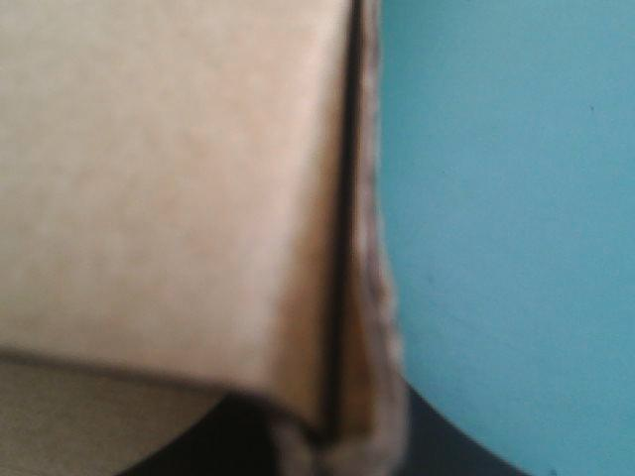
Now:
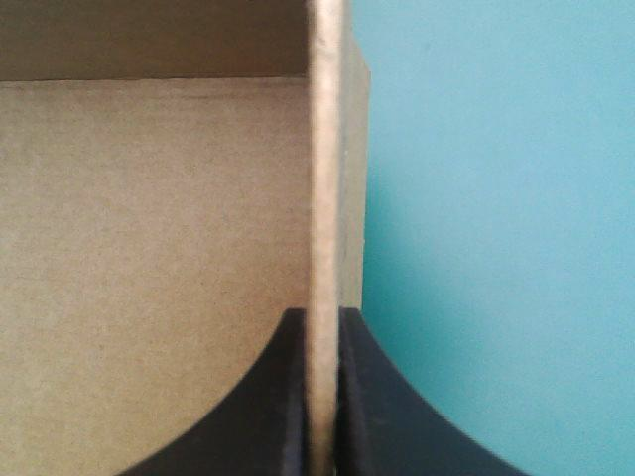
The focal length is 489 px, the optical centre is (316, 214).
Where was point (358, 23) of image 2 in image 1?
out of view
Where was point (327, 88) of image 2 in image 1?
moved
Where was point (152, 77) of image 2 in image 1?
out of view
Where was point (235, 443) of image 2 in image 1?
on the gripper
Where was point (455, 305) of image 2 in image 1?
out of view
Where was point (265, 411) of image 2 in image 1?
on the gripper
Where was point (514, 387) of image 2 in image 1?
out of view
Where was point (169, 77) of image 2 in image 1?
out of view
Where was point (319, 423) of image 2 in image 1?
moved
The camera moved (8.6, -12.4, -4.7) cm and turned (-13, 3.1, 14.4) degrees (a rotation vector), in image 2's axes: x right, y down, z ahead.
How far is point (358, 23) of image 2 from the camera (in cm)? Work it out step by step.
Same point in image 1: out of view, so can't triangulate
Depth ≈ 27.7 cm
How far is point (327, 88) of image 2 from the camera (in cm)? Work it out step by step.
Same point in image 1: it moved, so can't triangulate
Depth ≈ 7.6 cm
